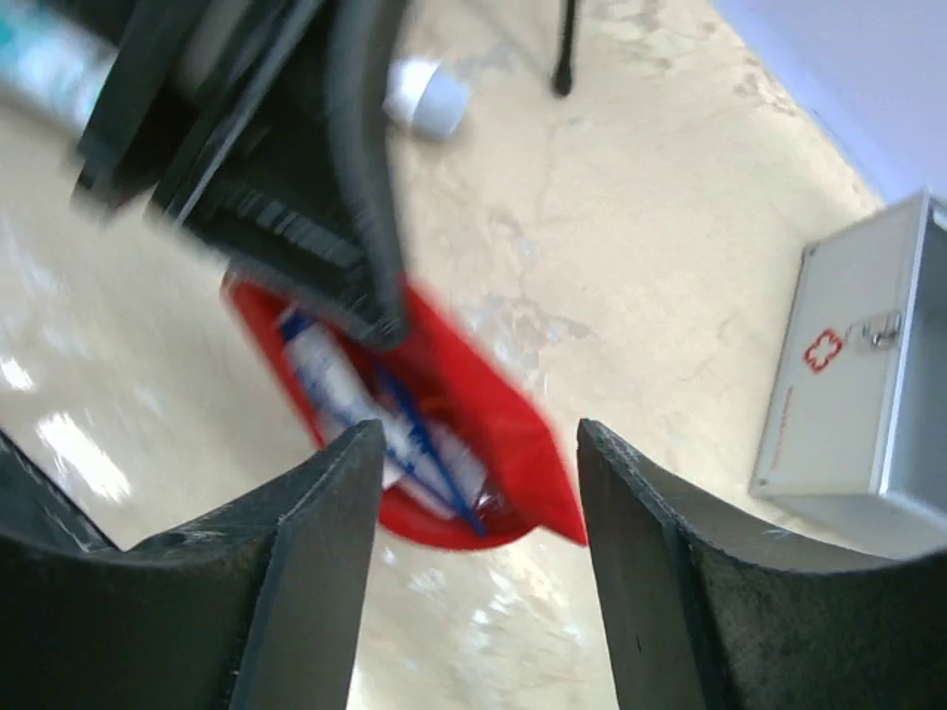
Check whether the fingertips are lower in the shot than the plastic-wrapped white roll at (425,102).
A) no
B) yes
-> B)
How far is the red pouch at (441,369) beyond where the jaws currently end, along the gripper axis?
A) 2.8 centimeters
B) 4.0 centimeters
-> B)
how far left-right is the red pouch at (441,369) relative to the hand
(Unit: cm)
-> left 1.3 centimeters
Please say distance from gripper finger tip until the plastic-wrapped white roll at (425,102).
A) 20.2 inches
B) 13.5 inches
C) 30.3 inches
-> B)
